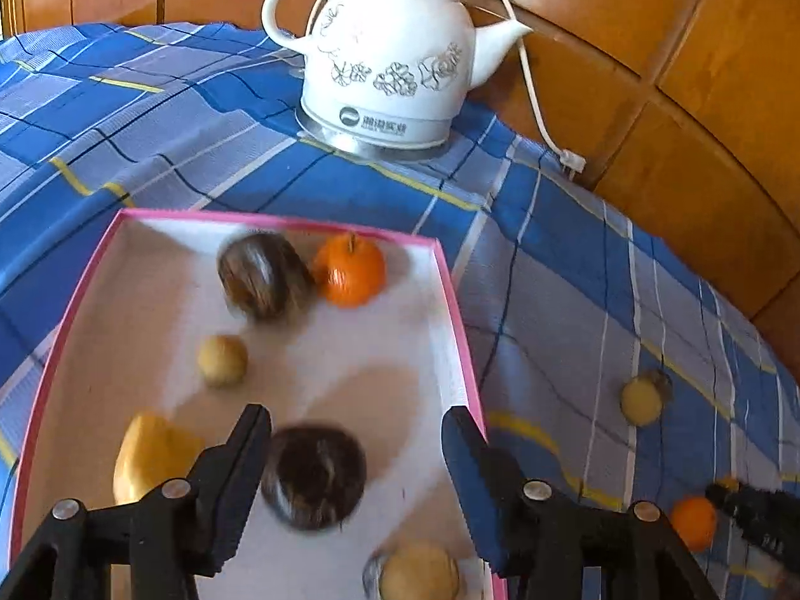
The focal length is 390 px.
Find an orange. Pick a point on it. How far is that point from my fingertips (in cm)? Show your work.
Where the fingertips would meet: at (354, 412), depth ≈ 13.1 cm
Orange: at (349, 267), depth ≈ 19.3 cm
Forward = object depth - fingertip depth = 19.3 - 13.1 = 6.2 cm
Right of the fingertips ≈ -0.3 cm
Down from the fingertips ≈ -5.6 cm
Distance = √(forward² + right² + down²) = √(6.2² + (-0.3)² + (-5.6)²) = 8.4 cm
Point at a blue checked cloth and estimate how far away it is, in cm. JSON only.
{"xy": [172, 115], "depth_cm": 28.7}
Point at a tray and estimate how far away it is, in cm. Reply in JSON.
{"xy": [380, 370], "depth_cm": 19.6}
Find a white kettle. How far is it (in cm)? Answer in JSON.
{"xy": [394, 52], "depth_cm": 24.7}
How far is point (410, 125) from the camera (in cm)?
29.9
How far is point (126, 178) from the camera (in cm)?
22.4
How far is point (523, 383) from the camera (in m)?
0.19
